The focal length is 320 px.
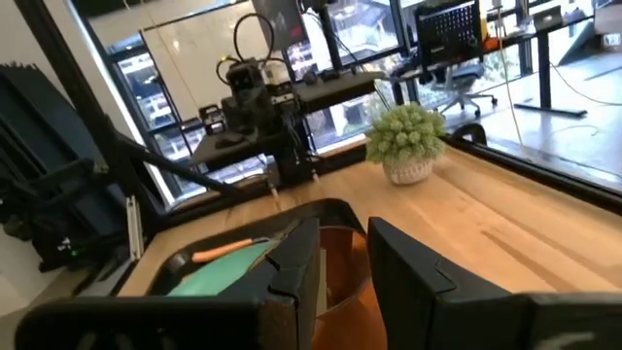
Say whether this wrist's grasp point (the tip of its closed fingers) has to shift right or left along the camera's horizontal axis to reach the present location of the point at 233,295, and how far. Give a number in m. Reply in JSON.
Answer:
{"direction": "left", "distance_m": 0.026}

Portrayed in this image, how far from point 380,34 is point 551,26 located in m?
1.60

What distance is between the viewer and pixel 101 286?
7.625 feet

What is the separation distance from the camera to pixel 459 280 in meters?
0.06

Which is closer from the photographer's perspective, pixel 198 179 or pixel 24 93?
pixel 198 179

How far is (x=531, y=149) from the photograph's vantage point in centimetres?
233.9

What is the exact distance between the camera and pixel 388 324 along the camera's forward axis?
0.281 feet

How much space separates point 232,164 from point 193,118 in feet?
7.45

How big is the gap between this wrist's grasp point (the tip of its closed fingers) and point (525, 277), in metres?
0.33

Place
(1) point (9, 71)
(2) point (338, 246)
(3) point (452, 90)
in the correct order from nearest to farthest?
(2) point (338, 246) → (1) point (9, 71) → (3) point (452, 90)

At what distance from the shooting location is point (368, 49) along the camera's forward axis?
11.488 ft

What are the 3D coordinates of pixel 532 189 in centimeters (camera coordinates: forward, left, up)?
(47.9, -32.8, -2.0)

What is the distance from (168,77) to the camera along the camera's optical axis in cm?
293.9

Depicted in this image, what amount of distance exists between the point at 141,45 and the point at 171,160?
308.1 cm

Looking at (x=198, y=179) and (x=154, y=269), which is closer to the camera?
(x=154, y=269)

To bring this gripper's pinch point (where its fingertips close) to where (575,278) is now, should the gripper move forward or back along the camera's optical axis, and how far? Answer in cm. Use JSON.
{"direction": "forward", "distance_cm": 21.0}

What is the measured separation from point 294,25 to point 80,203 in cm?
88.3

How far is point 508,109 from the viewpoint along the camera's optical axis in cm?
322.9

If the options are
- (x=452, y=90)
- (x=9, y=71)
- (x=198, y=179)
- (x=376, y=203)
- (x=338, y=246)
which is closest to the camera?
(x=338, y=246)

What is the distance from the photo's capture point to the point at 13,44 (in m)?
2.54

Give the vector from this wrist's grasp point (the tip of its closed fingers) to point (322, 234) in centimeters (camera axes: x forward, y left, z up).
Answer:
(12.9, 0.7, -2.6)

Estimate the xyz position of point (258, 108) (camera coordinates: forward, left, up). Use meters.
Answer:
(0.557, 0.104, 0.119)

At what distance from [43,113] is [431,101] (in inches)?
142.37

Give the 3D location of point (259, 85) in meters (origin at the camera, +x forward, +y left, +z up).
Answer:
(0.605, 0.111, 0.174)

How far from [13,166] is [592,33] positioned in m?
5.80

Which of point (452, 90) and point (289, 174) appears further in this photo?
point (452, 90)

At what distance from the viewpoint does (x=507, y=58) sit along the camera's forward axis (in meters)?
3.58
